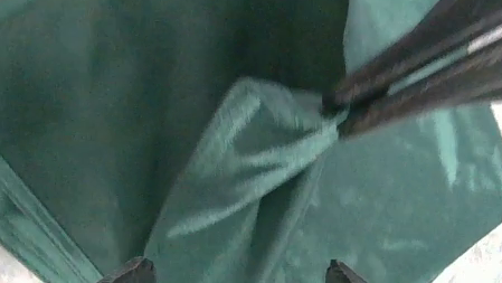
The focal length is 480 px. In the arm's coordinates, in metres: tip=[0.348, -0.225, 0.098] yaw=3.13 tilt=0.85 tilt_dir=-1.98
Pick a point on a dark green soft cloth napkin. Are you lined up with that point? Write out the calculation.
Dark green soft cloth napkin: at (132, 140)
Spot straight below the gripper: (182, 233)
Error right in the image ≈ -0.017 m
Error up in the image ≈ 0.040 m
Image right, in the arm's axes = (cos(yaw), sin(yaw)) = (cos(3.13), sin(3.13)) = (-1.000, 0.012)
Image up, in the arm's axes = (-sin(yaw), cos(yaw)) = (-0.012, -1.000)
Move = error right × image right + error up × image up = -0.017 × (-1.000, 0.012) + 0.040 × (-0.012, -1.000) = (0.017, -0.040) m
Target = tip + move = (0.348, -0.225) + (0.017, -0.040) = (0.365, -0.265) m
Length of the move = √(0.017² + (-0.040)²) = 0.043 m
Lined up (within 0.02 m)? 0.043 ≥ 0.02, so no
